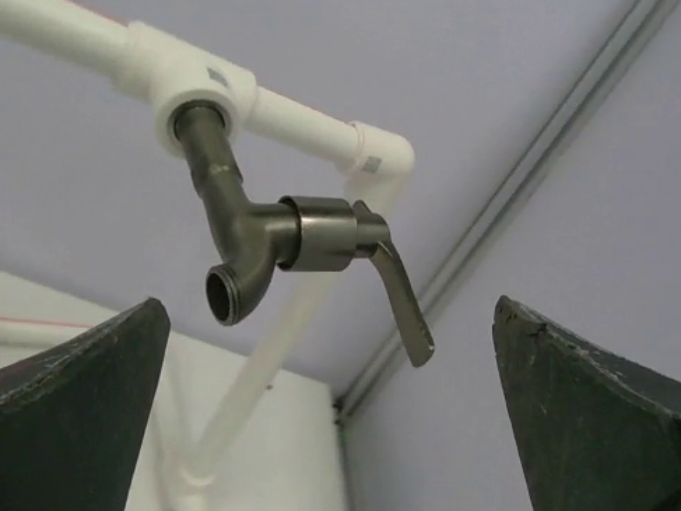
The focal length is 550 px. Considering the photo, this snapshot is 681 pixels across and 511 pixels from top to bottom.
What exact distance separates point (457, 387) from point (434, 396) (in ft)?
0.14

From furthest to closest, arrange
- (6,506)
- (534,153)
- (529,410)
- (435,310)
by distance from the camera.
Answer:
(435,310) → (534,153) → (529,410) → (6,506)

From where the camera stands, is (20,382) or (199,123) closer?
(20,382)

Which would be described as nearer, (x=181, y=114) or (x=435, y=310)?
(x=181, y=114)

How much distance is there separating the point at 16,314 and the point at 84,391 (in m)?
0.57

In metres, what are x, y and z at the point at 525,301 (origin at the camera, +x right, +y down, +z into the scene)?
(0.199, 0.050, 0.589)

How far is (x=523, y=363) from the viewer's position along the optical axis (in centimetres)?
12.7

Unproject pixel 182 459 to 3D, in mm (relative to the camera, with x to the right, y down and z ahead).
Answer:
(-143, 184, 498)

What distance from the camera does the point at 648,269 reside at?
1.547 ft

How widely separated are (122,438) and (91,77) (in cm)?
52.5

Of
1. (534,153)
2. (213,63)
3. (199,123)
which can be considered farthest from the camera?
(534,153)

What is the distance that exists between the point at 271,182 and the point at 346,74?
14.8cm

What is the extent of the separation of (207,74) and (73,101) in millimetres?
395

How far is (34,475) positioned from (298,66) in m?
0.53

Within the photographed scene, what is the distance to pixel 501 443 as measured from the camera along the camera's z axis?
1.788 feet

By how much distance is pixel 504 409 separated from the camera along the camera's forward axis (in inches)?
22.00

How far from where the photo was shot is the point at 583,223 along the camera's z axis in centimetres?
55.5

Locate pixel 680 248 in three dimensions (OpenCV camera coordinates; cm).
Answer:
(28.3, -0.6, 45.1)

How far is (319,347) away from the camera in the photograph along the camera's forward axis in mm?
764

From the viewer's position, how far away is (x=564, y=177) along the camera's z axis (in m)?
0.60

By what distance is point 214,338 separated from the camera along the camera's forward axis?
2.373ft

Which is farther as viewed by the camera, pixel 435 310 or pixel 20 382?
pixel 435 310

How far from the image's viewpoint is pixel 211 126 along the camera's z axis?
0.744ft
